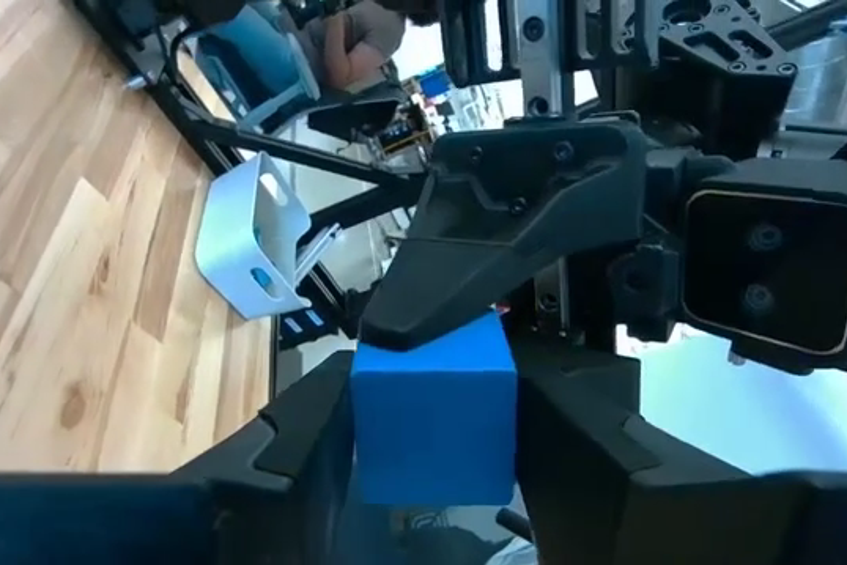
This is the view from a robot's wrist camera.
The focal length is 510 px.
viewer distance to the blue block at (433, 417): 9.4 cm
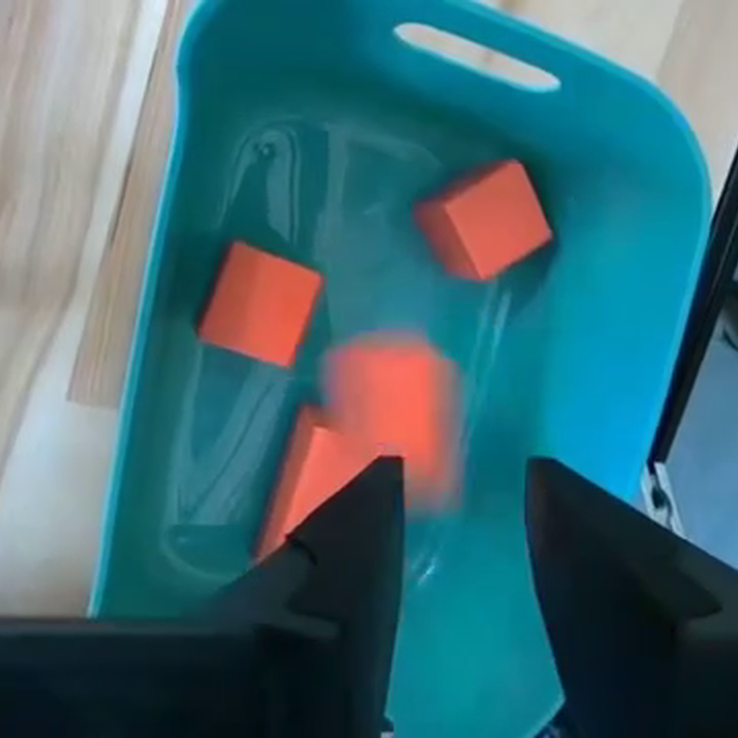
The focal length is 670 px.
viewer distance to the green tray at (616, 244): 21.6 cm
